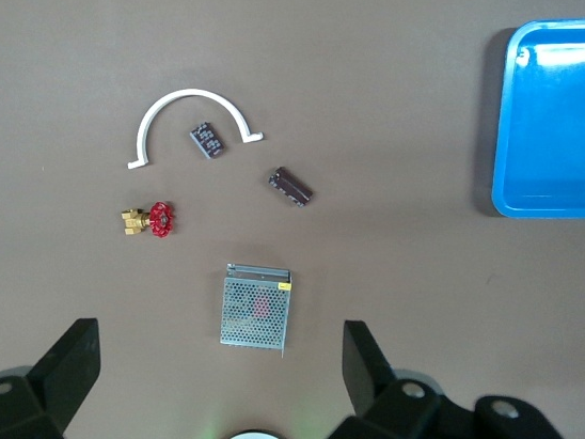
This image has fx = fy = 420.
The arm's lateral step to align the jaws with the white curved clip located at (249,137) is 1.3 cm to the right.
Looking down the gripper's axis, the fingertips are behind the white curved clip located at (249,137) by 42.9 cm.
